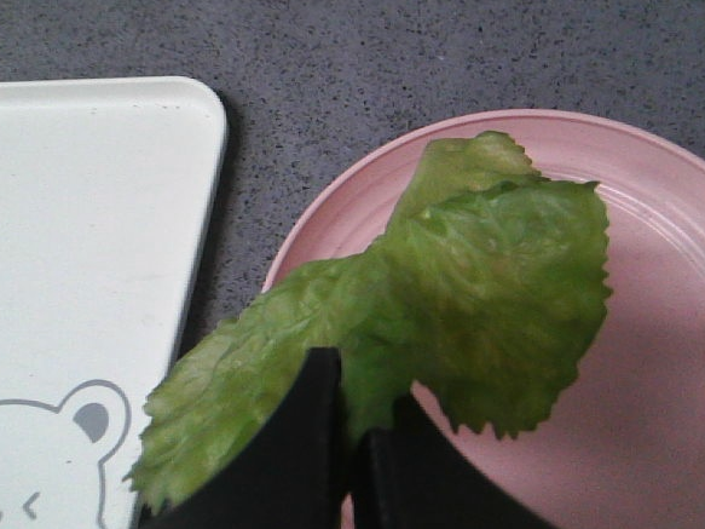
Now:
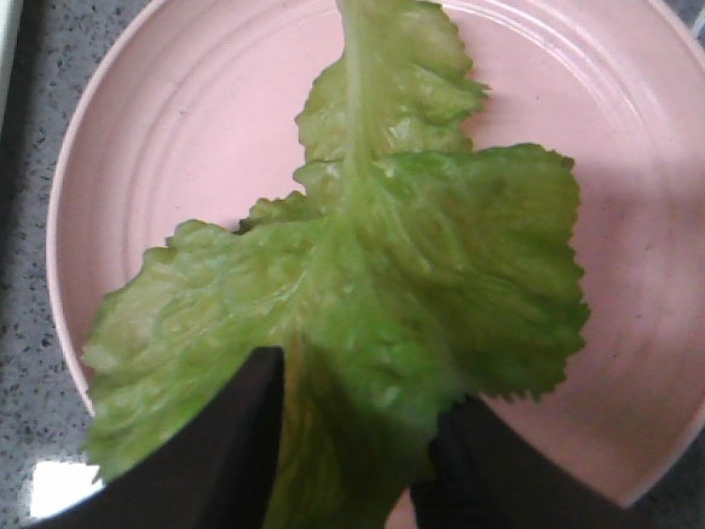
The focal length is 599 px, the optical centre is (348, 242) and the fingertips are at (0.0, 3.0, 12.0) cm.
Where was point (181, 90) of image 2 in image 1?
[339, 252]
